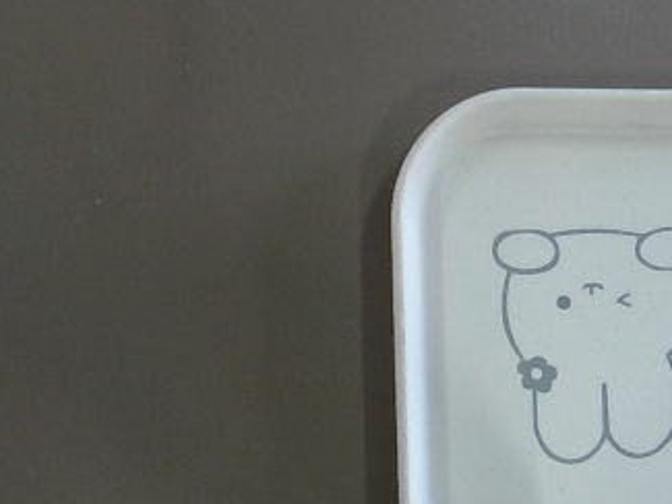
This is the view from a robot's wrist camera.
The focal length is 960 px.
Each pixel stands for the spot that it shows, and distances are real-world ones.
Give an estimate of the distance between the point at (503, 391) and the point at (493, 58).
8.3 centimeters
What is the true 3D distance from the point at (426, 354) to the point at (271, 201)?
5.2 centimeters
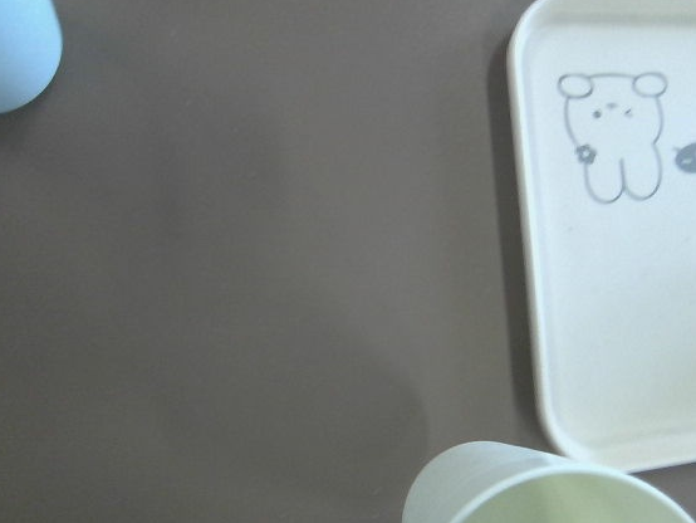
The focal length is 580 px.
Give an estimate of the distance between the point at (422, 86) and the point at (348, 43).
3.9 centimeters
What is the true 3D distance from the point at (307, 487) to the point at (547, 254)?
15.1 centimeters
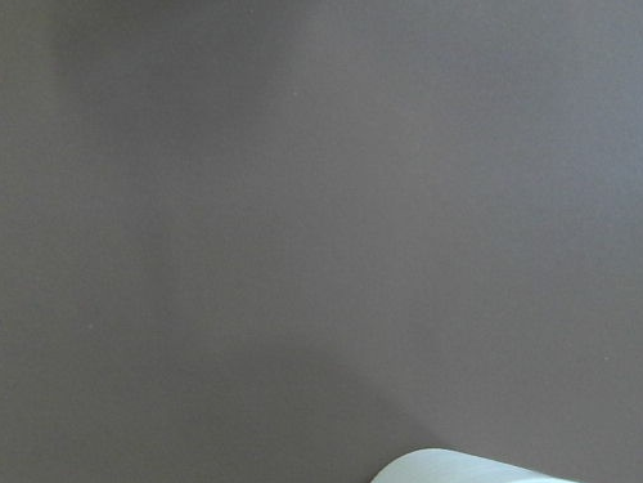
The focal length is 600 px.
Give an estimate of the distance between the point at (188, 330) and the point at (560, 19).
19.7 centimeters
What is the true 3D distance from the point at (606, 450) to the point at (210, 332)?
16.4 centimeters
